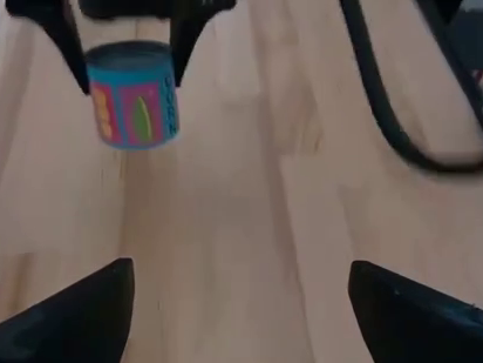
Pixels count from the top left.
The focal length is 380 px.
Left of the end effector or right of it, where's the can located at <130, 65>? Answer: The answer is left.
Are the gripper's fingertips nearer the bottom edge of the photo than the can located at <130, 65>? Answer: Yes.
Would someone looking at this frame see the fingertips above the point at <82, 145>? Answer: No.
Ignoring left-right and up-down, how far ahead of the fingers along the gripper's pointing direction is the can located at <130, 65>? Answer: 0.163 meters more.
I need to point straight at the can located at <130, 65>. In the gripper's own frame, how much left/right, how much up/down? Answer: Go 0.064 meters to the left and 0.063 meters up.
